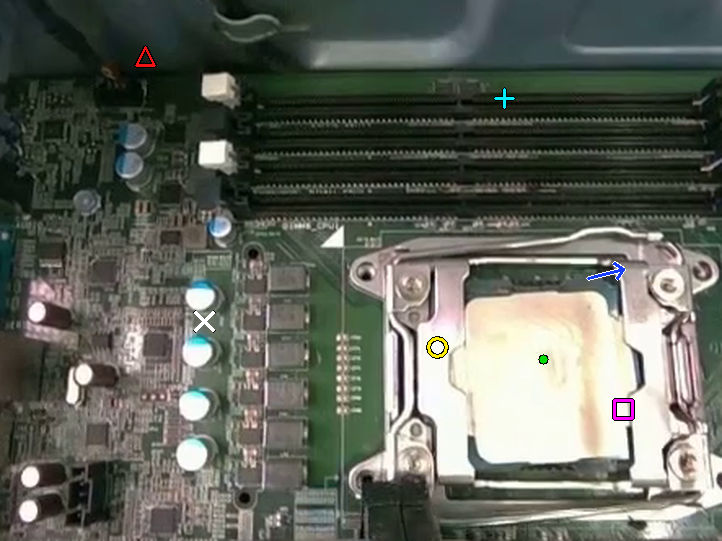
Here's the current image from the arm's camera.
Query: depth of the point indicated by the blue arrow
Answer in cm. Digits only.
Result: 17.6
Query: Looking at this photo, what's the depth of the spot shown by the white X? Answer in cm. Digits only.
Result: 18.0
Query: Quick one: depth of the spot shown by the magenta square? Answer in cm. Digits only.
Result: 16.7
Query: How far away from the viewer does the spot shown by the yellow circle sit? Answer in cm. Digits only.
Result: 17.1
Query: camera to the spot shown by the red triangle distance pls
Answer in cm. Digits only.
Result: 18.9
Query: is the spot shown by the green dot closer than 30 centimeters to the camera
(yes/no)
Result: yes
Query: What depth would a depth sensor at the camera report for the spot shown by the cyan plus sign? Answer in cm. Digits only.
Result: 18.9
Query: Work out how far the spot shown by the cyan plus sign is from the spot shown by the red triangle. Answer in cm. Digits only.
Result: 10.6
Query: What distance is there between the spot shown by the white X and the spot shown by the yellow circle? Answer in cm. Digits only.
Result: 6.4
